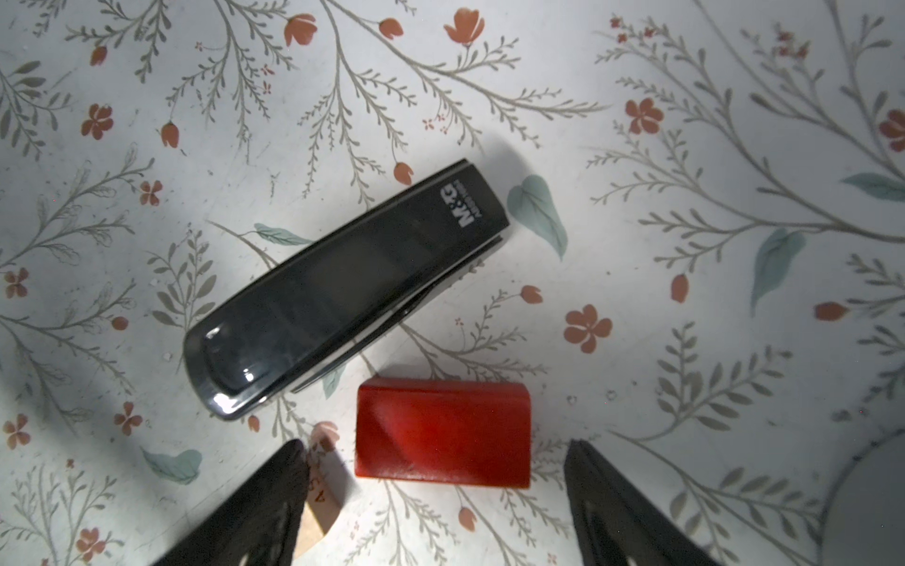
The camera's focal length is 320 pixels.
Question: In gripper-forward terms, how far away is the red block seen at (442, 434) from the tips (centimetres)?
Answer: approximately 1 centimetre

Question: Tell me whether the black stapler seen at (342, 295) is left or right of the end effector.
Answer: left

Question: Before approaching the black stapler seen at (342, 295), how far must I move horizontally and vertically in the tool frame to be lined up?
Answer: 27 mm to the left / 45 mm up

